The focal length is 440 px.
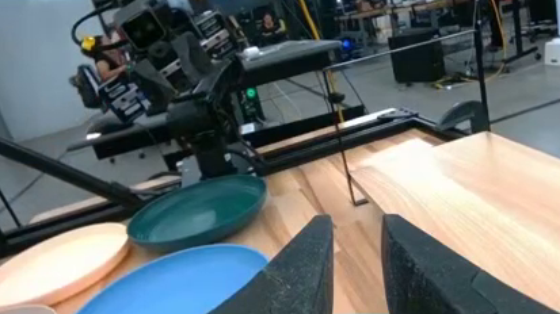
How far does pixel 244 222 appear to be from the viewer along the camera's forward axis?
579mm

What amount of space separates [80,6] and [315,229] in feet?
16.820

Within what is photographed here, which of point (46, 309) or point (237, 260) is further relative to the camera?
point (46, 309)

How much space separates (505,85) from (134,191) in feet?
11.416

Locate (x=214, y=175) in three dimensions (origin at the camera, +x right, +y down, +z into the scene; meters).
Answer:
(-0.104, 0.030, 0.732)

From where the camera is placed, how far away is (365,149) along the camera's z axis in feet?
2.451

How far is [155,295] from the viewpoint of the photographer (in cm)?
46.1

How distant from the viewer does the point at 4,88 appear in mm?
4574

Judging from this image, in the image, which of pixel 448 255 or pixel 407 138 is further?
pixel 407 138

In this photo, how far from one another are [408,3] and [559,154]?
2.187m

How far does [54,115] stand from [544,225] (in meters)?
5.021

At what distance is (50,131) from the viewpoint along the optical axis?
4721 mm

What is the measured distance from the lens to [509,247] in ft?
1.072

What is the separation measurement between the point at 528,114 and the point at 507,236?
2861 mm

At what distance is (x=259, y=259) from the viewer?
0.453 meters

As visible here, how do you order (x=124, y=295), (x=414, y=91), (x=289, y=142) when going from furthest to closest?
(x=414, y=91)
(x=289, y=142)
(x=124, y=295)

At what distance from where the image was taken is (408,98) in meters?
3.479

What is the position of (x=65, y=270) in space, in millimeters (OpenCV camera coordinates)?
(-282, 151, 611)

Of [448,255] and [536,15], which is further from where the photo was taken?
[536,15]

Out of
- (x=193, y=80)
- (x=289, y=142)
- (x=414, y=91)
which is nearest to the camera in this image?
(x=193, y=80)

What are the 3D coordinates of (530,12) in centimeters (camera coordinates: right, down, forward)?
(228.1, -131.4, 377.1)

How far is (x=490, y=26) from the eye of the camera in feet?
12.222

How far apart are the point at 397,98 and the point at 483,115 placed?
295.8 centimetres
